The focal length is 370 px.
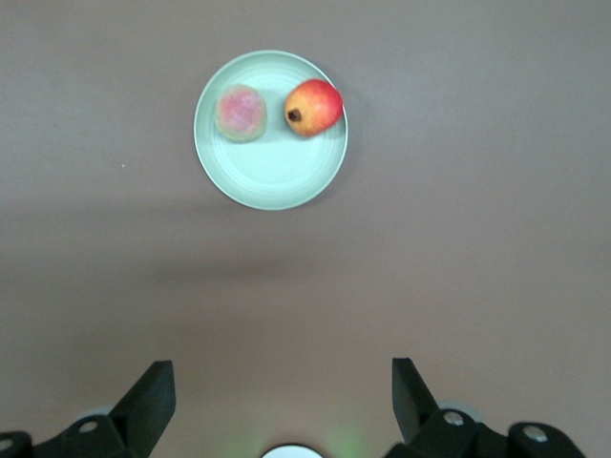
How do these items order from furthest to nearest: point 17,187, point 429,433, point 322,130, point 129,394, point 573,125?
point 17,187 → point 573,125 → point 322,130 → point 129,394 → point 429,433

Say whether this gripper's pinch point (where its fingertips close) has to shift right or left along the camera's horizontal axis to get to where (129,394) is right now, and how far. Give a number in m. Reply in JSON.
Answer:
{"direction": "left", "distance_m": 0.048}

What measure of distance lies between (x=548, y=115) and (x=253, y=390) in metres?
0.66

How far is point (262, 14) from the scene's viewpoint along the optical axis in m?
0.53

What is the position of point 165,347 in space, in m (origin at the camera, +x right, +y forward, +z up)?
(-0.250, 0.646, -0.206)

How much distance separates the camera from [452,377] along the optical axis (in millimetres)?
641

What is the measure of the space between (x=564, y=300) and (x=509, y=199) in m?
0.20

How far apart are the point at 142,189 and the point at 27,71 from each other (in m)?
0.24

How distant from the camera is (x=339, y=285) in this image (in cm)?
61.1

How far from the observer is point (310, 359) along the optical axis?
642mm

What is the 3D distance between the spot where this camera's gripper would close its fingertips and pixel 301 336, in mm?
485

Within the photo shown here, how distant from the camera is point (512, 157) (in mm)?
557

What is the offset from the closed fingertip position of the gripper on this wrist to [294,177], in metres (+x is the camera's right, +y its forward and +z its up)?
(-0.010, 0.406, 0.141)

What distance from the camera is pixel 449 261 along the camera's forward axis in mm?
596

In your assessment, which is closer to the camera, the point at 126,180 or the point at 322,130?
the point at 322,130

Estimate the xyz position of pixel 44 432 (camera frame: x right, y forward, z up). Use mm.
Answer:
(-497, 692, -382)

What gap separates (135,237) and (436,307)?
0.51 m

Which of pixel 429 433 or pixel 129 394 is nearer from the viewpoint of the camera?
pixel 429 433

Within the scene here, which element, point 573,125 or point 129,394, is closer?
point 129,394

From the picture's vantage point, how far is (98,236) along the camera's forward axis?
1.988 ft

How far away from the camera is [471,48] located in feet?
1.73

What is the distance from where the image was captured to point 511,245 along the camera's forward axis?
1.924 ft

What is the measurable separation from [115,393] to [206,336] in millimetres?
213

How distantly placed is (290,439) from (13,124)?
0.71 metres

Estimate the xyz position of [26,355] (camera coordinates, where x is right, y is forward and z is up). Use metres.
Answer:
(-0.507, 0.658, -0.225)

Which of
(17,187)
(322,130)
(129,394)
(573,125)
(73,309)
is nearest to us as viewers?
(129,394)

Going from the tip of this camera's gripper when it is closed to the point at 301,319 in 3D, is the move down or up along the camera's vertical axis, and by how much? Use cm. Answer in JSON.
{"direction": "down", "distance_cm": 9.0}
